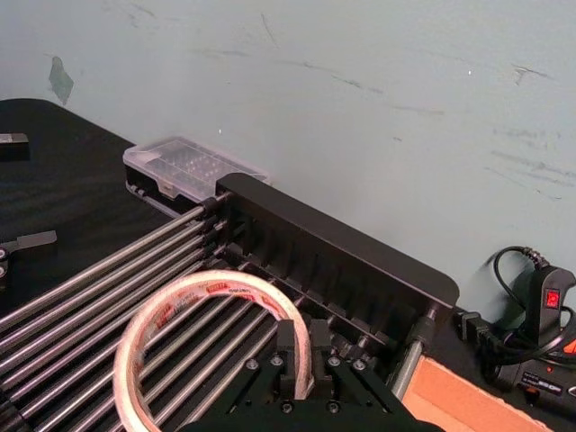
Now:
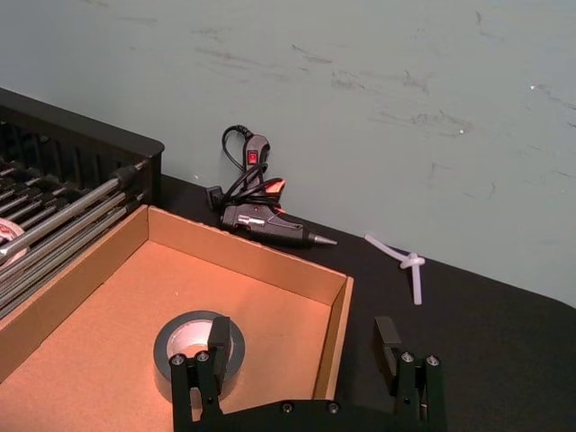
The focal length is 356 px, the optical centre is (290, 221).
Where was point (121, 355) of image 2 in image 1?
out of view
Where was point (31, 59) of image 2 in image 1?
[270, 136]
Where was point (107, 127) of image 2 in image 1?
[379, 246]
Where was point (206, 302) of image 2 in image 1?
out of view
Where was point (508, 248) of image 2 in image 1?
out of view
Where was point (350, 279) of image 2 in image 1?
out of view
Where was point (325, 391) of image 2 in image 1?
out of view
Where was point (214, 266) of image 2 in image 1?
out of view
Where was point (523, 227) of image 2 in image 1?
out of view
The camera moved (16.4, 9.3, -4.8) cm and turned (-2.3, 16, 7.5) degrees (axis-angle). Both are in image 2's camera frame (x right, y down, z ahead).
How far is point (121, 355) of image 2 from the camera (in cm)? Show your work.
In image 1: out of view, so can't triangulate
Depth ≈ 24.6 cm
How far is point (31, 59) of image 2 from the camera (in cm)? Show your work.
In image 1: (270, 136)
Lens distortion: small
Corrected for the turn = (270, 136) rotated by (2.3, -16, -7.5) degrees = (152, 125)
Shift in x = 152 − 31 = 121 px
Pixels from centre = 152 − 290 = -138 px
Depth = (focal length × move right − pixels from centre × move ahead) / shift = (356 × 16.4 − (-138) × (-4.8)) / 121 = (5838.4 − 662.4) / 121 = 5176 / 121 = 42.8 cm
